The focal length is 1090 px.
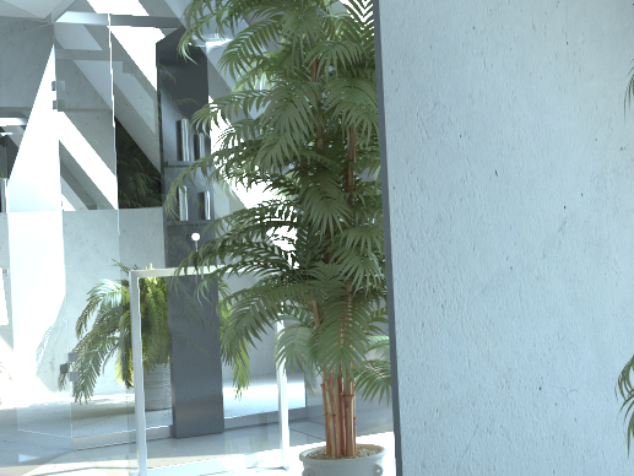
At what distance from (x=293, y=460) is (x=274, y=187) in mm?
574

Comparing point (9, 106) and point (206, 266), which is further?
point (206, 266)

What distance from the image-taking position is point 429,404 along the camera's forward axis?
2.42 meters

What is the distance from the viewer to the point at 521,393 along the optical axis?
99.4 inches

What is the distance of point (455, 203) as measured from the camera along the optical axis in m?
2.46

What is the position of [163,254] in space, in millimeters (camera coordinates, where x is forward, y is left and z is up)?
(2190, 302, -32)

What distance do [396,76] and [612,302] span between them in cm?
80

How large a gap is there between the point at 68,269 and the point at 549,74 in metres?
1.22

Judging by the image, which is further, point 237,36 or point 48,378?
point 237,36

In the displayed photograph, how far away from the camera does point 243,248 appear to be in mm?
2261

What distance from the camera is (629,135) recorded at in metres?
2.68

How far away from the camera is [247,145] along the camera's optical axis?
2.27 m

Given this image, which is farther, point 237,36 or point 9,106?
point 237,36

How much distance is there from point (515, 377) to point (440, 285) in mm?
298

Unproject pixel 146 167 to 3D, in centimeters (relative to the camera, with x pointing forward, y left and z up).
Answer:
(218, 33, 14)

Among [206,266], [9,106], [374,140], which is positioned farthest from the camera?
[374,140]

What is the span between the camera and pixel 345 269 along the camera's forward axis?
7.73 ft

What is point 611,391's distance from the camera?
2.64 meters

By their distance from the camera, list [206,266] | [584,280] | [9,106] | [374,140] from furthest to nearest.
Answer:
[584,280]
[374,140]
[206,266]
[9,106]

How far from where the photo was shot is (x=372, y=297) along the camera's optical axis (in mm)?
2382

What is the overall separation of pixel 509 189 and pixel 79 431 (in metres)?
1.10

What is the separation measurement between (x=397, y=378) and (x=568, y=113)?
78 cm

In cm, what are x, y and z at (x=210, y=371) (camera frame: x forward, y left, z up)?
(222, 21, -27)
